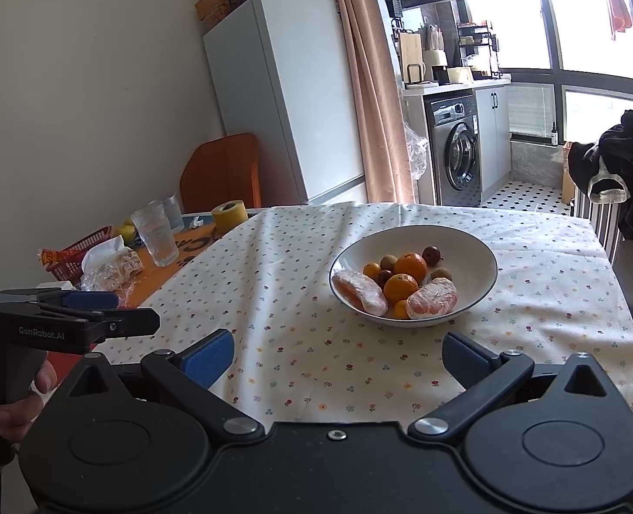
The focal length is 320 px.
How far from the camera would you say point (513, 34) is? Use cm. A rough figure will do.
186
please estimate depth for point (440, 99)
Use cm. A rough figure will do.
158
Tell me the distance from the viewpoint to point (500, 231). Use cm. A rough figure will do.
46
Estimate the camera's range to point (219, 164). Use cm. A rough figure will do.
134
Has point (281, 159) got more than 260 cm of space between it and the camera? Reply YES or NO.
NO.
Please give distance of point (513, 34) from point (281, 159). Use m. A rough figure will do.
2.40
